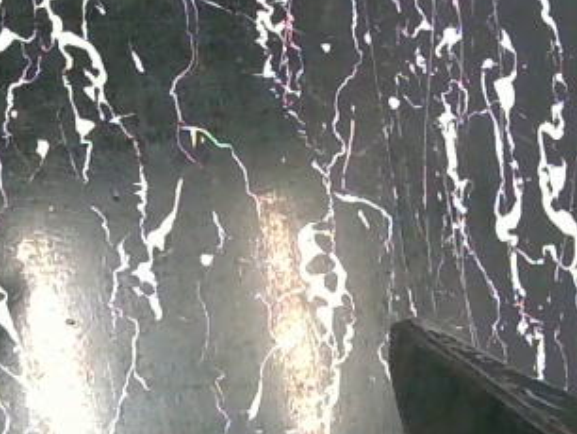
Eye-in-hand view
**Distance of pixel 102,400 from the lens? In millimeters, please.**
312

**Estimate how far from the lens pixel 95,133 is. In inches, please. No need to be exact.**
12

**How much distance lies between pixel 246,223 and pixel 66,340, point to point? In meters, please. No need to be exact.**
0.10

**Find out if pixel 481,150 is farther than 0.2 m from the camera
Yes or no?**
yes

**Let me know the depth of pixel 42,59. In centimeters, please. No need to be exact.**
31

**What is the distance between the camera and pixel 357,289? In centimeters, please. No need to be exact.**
38

